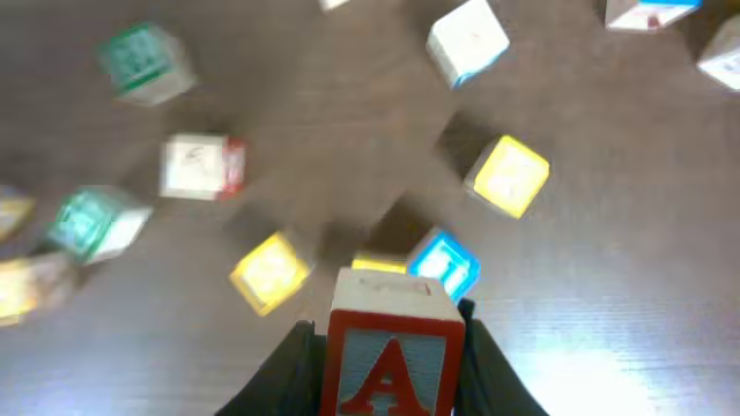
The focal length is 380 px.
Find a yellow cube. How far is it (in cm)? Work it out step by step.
Pixel: (507, 179)
Opposite edges: (482, 157), (535, 193)
Apparent size = √((535 - 482)² + (193 - 157)²) = 64 px
Physical size ≈ 3.4 cm
Distance from the camera = focal length × physical size / apparent size = 380 × 3.4 / 64 = 20.2 cm
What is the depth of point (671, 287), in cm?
23.2
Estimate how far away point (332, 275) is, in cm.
24.0
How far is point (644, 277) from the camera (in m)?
0.233
